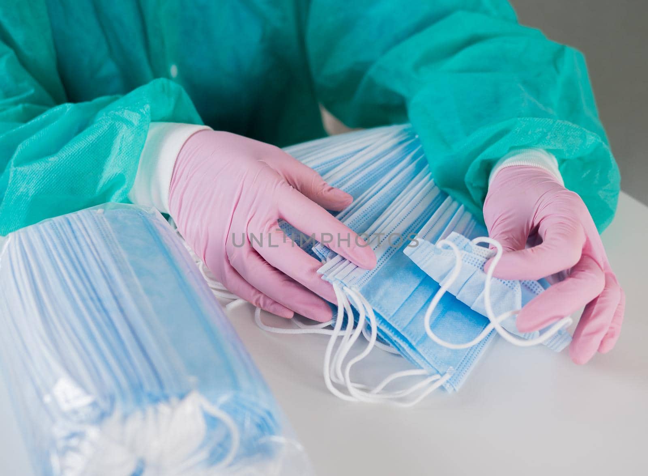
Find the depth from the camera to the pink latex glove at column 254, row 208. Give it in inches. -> 18.7 in.
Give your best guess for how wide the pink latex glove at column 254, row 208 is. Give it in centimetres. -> 9.5 cm.
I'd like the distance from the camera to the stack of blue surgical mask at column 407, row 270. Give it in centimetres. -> 46.1 cm.
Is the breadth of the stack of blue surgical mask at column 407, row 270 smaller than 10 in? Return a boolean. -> True
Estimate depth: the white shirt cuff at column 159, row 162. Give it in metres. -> 0.526 m.
